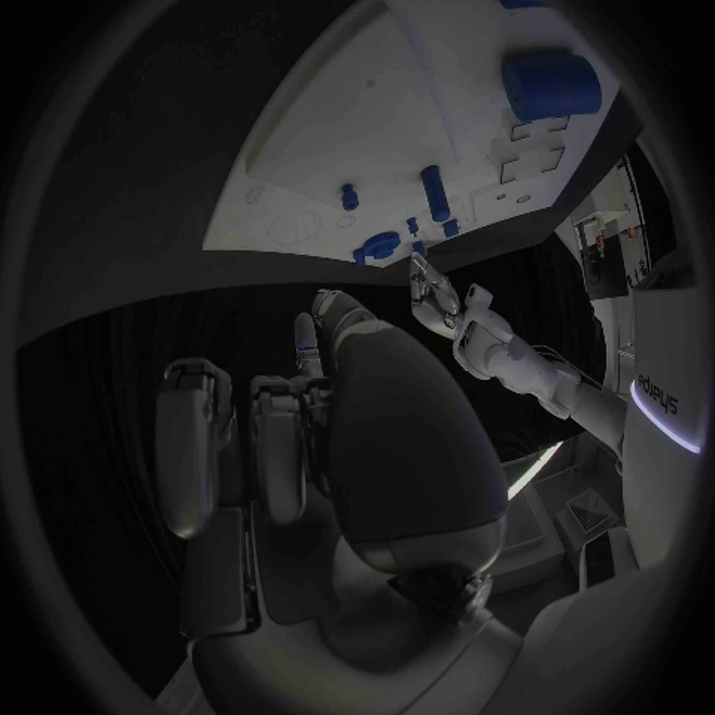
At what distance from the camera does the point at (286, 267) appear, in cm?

30.6 cm

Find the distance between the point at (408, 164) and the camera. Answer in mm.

127 mm

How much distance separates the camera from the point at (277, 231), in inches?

7.7 in

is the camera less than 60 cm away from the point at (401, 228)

yes

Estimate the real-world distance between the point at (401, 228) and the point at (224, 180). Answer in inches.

9.6 in

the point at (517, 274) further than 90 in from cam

no

